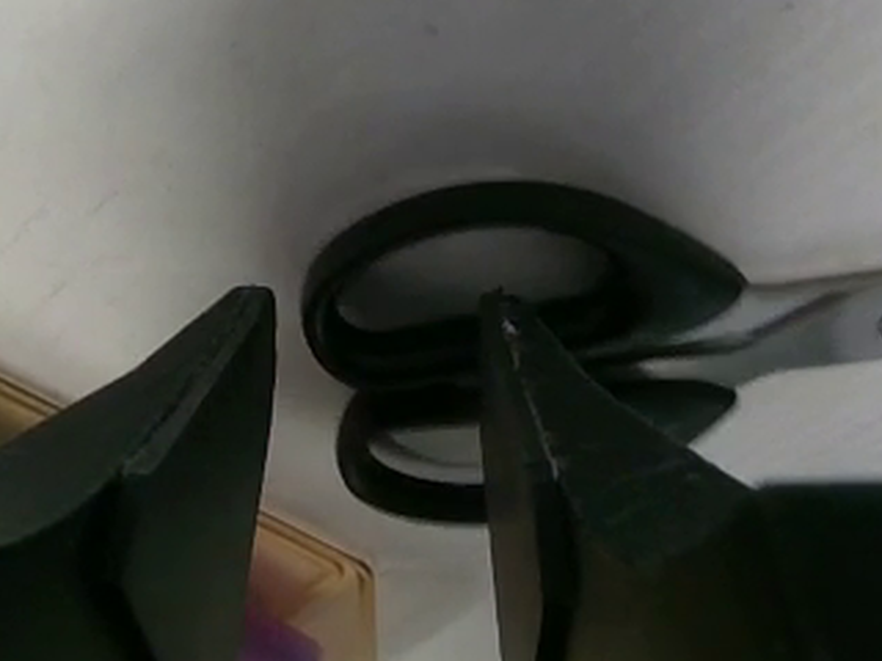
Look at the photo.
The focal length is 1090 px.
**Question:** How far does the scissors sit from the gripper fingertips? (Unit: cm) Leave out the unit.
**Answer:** 4.3

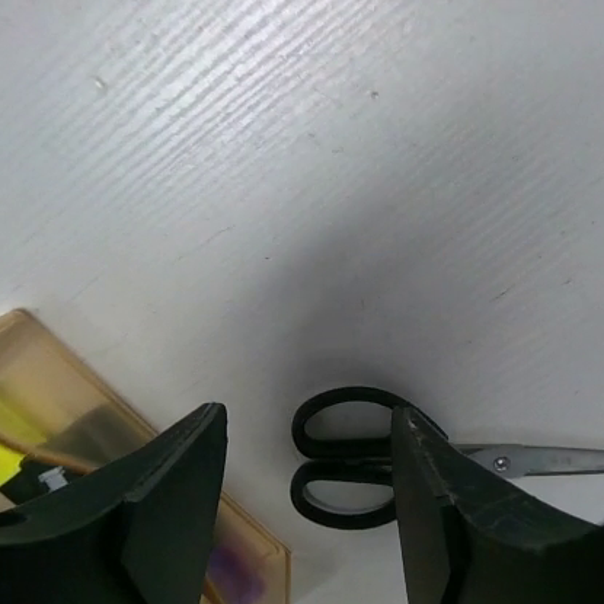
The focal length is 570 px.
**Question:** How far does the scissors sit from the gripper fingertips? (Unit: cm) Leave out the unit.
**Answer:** 8.6

